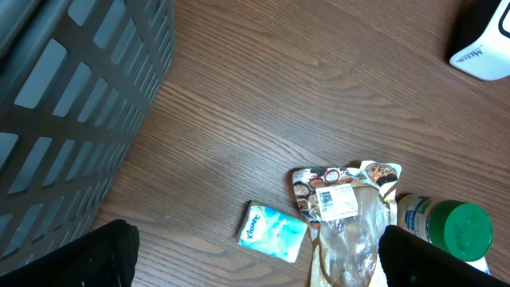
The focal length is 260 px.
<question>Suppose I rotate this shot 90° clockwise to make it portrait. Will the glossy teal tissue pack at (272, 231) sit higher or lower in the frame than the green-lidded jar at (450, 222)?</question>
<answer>Higher.</answer>
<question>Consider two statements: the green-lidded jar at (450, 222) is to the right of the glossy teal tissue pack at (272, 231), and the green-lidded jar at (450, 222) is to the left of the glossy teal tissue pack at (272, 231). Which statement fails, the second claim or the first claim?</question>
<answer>The second claim.</answer>
